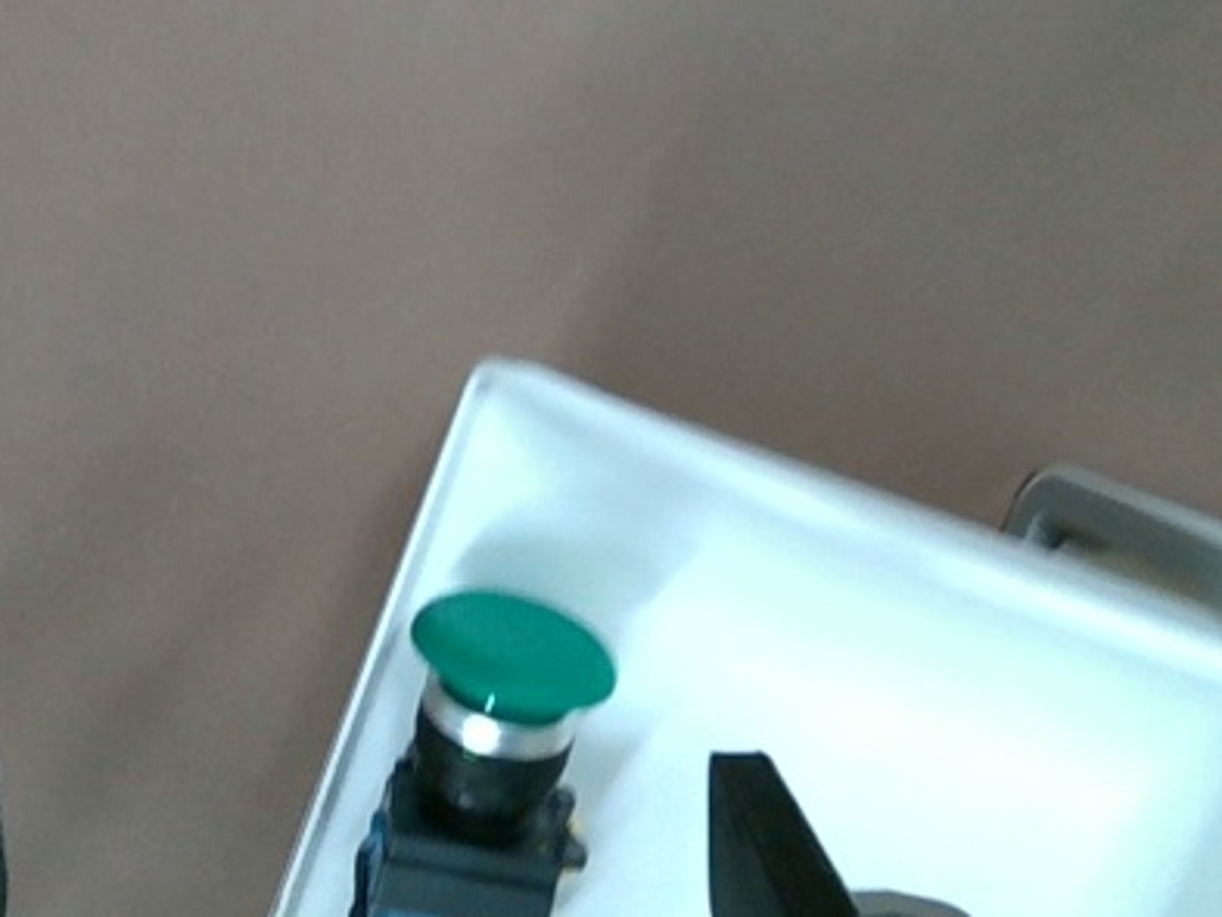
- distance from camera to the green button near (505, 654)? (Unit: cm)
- 21.6 centimetres.
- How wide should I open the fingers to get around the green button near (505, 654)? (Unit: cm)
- 3.7 centimetres.
